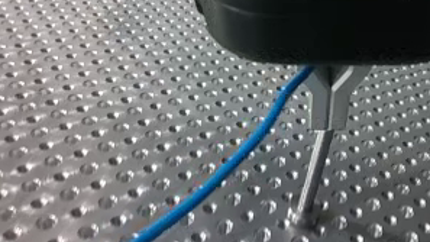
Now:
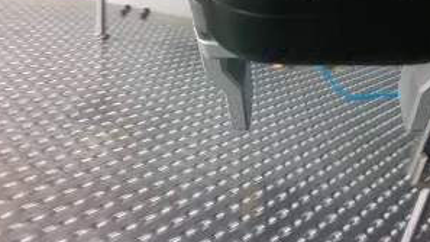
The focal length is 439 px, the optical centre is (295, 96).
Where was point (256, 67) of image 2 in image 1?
out of view
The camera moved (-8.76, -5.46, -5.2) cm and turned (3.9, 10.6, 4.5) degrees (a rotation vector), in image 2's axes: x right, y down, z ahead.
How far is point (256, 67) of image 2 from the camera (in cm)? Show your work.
In image 1: out of view, so can't triangulate
Depth ~ 61.4 cm
